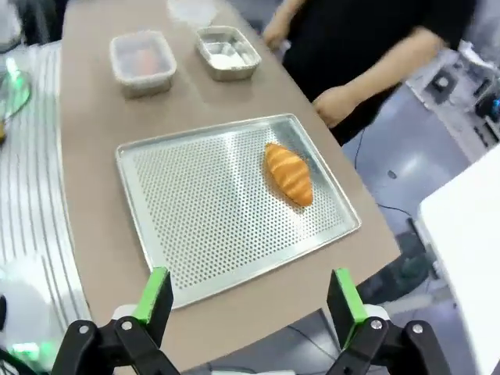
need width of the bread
6.7 centimetres

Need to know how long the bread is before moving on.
13.9 centimetres

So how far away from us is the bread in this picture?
51.6 centimetres

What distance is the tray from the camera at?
48.4 centimetres

